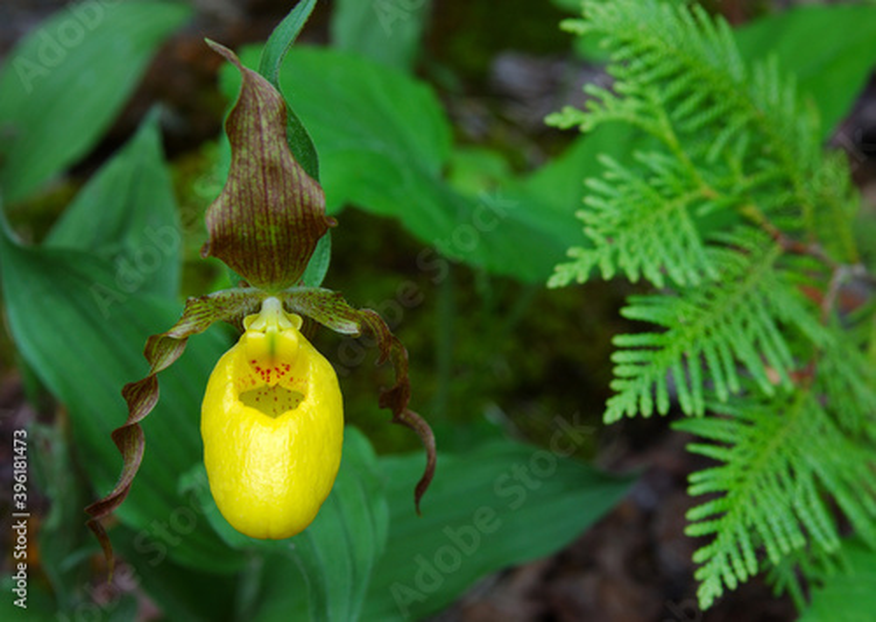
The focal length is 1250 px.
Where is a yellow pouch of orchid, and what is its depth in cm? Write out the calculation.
Position in the image: (272, 428)
Opposite edges: (268, 537), (275, 300)
Apparent size = sqrt((275 - 268)^2 + (537 - 300)^2) = 237 px
Physical size: about 4.2 cm
Depth = focal length * physical size / apparent size = 1250 * 4.2 / 237 = 22.2 cm
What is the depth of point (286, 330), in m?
0.234
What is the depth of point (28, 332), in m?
0.276
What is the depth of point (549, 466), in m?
0.308
